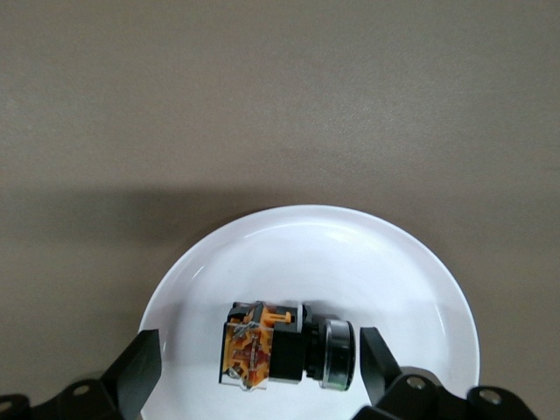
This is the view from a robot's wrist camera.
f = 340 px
[request] How far does the camera sit from the spot at 331,80 (mm)? Reply in plain English.
[reply] About 181 mm.
[request] Based on this photo, what's the distance between the spot at 17,83 and the spot at 331,80 (mm)? Reply in plain English.
[reply] Looks like 167 mm.
[request] I want to know how far the spot at 520,243 is from the spot at 437,54. In mm, please. Reply in plain English.
[reply] 117 mm
[request] How far away does the spot at 437,54 sit from the point where this was shot (mm)? Reply in plain English.
[reply] Somewhere near 180 mm.
[request] In the actual world, the spot at 53,61 is how far from the spot at 371,179 (mm)? Reply in plain English.
[reply] About 182 mm, straight-line.
[request] From the camera, how far is the spot at 17,83 (mm)? Reply in plain English.
[reply] It's roughly 179 mm from the lens.
